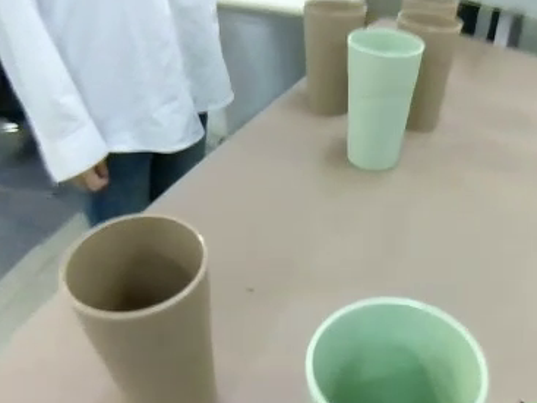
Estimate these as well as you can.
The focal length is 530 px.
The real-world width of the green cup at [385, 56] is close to 7.3cm.
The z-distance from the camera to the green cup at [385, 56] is 54.2cm.
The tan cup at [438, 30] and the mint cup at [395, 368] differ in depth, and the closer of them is the mint cup.
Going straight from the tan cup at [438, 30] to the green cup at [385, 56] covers 14.0cm.
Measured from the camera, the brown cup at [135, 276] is 34.4cm away.
